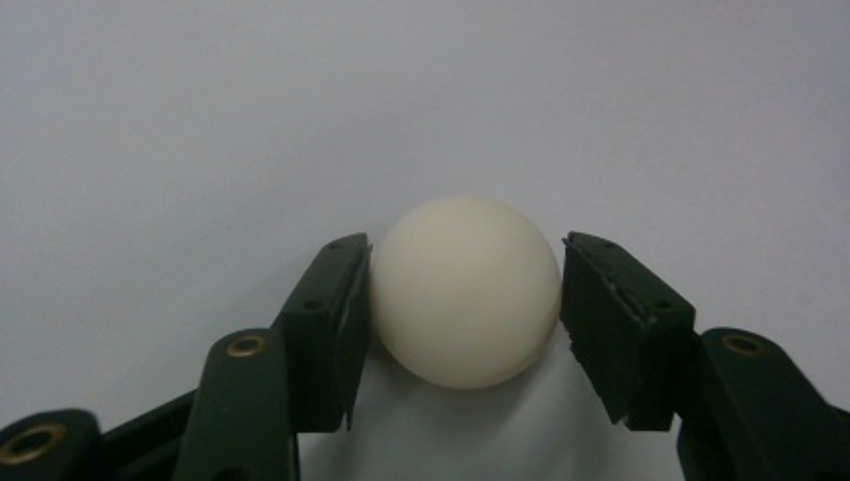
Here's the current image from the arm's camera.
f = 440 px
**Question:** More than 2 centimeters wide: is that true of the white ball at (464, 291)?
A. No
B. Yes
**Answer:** B. Yes

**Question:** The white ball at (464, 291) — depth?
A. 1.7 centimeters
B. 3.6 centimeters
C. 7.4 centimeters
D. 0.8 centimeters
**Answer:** C. 7.4 centimeters

